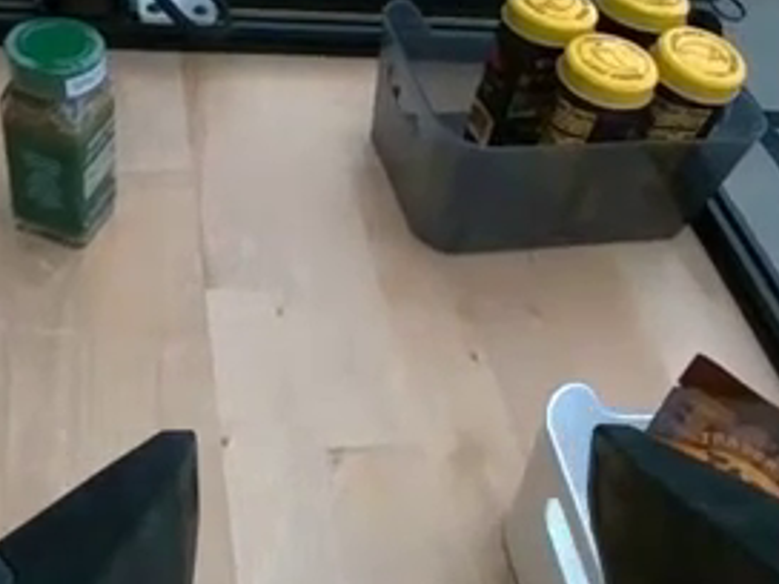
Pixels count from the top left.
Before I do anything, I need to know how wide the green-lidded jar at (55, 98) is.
roughly 51 mm
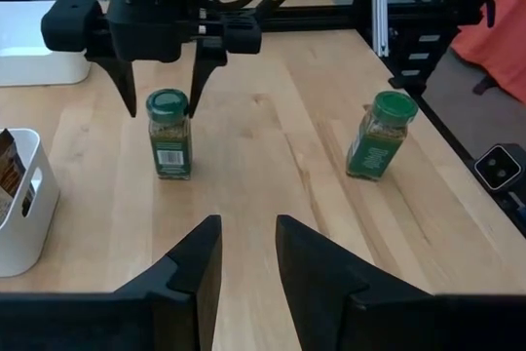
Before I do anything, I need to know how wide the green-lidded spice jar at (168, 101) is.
roughly 44 mm
